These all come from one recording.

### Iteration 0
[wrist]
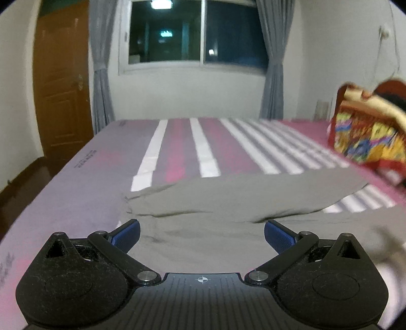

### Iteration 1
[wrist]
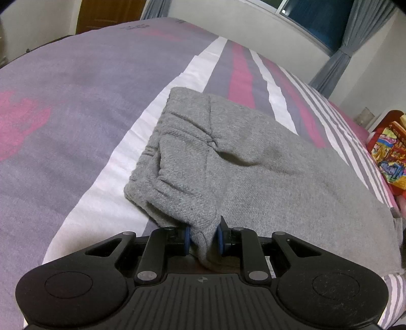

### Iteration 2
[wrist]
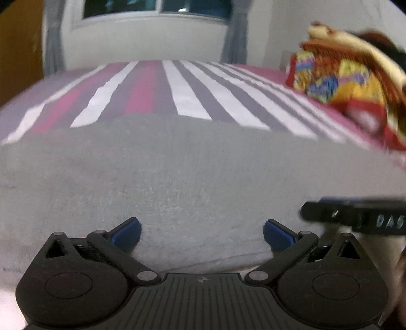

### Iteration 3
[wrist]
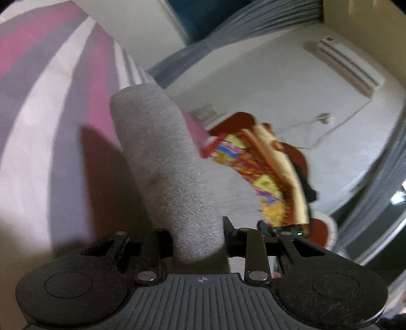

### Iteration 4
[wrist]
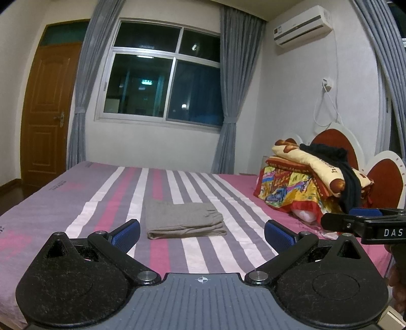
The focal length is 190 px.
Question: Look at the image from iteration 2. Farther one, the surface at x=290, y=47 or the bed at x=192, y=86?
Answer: surface at x=290, y=47

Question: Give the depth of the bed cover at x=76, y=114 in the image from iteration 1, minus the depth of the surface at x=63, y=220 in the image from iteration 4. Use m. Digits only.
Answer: -0.39

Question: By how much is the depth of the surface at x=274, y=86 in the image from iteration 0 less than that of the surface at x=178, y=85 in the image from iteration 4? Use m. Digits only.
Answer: 0.34

